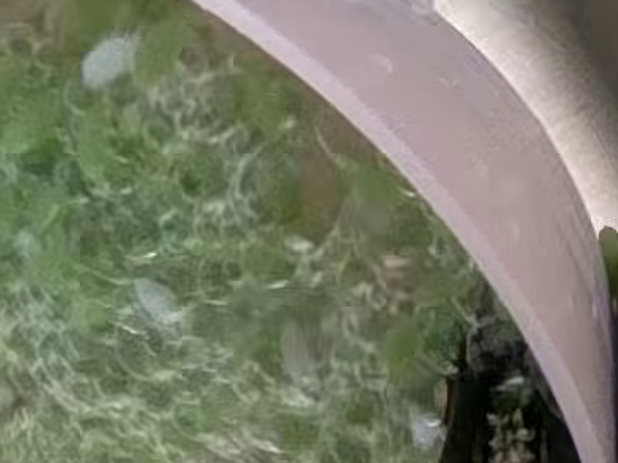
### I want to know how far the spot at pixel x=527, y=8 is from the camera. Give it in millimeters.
270 mm from the camera.

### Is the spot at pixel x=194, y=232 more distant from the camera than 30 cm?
no

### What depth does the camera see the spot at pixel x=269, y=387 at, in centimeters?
The depth is 15.5 cm.

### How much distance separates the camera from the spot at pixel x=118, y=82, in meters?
It's roughly 0.146 m from the lens.

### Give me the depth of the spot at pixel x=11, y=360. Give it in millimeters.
The spot at pixel x=11, y=360 sits about 172 mm away.

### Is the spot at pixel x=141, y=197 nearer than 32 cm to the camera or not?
yes

